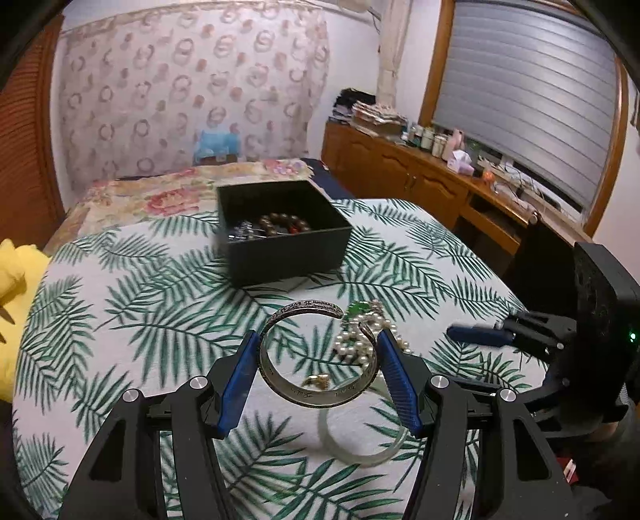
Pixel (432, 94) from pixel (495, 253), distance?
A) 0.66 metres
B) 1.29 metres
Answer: B
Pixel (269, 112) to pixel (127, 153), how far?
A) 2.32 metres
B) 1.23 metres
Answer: B
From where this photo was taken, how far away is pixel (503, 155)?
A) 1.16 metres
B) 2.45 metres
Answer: A
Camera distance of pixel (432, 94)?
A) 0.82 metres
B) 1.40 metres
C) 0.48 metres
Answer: B
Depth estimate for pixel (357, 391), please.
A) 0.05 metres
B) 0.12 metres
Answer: B
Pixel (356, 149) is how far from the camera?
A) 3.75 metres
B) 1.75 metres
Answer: B
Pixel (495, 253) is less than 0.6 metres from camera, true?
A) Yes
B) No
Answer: B
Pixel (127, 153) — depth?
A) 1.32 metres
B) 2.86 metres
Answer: A
